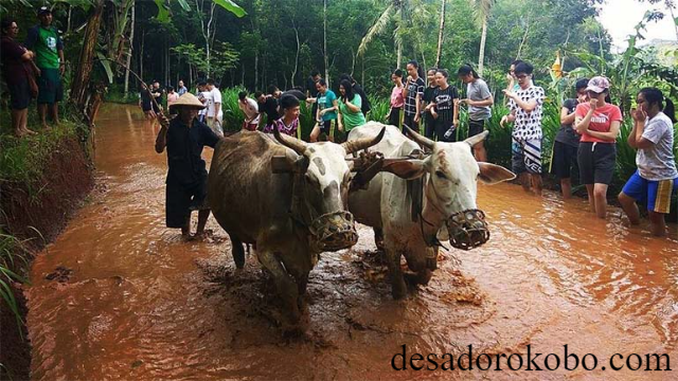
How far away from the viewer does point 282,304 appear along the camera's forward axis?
13.4 feet

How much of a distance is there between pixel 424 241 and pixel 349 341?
3.36ft

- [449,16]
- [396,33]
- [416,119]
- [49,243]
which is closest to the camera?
[49,243]

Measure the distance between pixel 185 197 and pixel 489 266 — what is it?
368 cm

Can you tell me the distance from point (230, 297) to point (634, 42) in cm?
866

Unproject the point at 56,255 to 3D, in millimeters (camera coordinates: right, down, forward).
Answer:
(-3225, 744, 5379)

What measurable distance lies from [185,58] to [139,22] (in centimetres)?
429

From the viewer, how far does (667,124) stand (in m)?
5.54

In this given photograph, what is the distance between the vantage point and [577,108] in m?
6.91

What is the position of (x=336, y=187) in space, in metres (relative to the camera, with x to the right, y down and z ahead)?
(-0.02, -0.02, 3.18)

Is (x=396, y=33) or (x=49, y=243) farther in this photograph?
(x=396, y=33)

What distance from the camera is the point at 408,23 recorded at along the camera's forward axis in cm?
2644

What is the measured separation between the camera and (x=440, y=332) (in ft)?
12.6

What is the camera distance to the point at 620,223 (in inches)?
258

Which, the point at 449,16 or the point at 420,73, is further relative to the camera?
the point at 449,16

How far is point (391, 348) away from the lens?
3613mm

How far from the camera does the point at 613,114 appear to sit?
6414mm

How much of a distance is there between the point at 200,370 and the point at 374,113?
31.6ft

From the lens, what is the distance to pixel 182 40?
34.3 m

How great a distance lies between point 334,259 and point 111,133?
45.6ft

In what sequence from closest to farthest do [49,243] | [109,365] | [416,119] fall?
[109,365] → [49,243] → [416,119]

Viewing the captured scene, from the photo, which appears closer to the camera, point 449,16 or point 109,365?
point 109,365

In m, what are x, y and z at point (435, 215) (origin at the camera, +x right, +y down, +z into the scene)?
(0.75, 0.19, 3.66)
